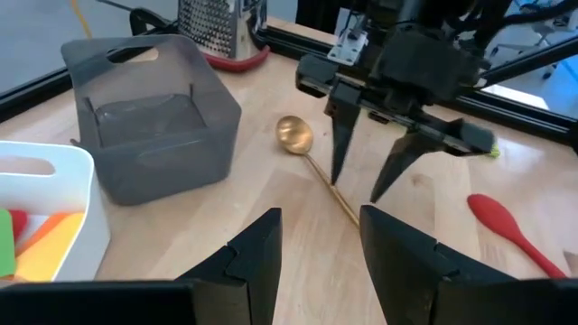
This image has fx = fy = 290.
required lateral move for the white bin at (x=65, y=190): left
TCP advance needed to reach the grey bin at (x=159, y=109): 28.3 centimetres
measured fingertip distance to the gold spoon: 25.4 centimetres
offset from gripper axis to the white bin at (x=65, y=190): 19.2 centimetres to the left, 4.3 centimetres down
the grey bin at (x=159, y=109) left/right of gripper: left
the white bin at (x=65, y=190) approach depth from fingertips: 11.4 centimetres
